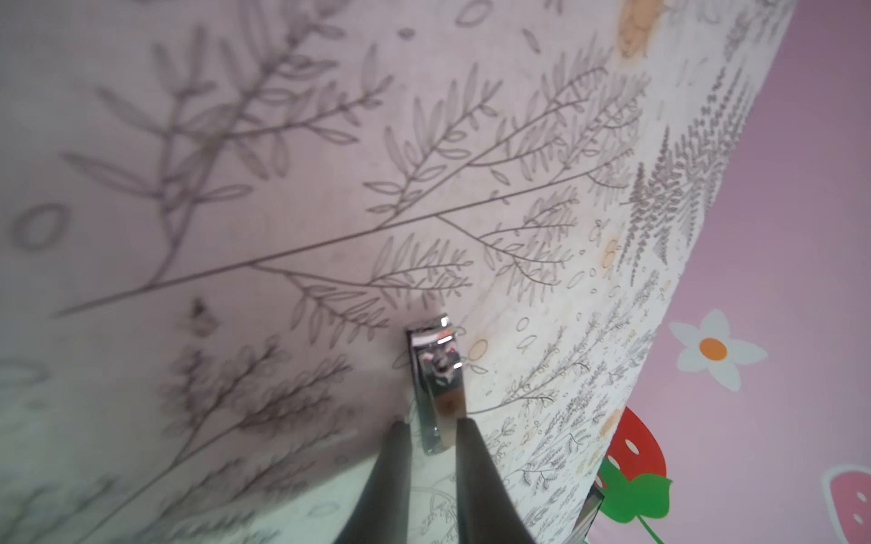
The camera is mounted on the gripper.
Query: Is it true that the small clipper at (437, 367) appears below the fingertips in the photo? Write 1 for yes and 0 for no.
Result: 0
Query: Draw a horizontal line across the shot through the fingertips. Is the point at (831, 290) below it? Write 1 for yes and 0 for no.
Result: 0
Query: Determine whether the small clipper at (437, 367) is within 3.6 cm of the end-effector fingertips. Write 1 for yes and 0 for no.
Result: 1
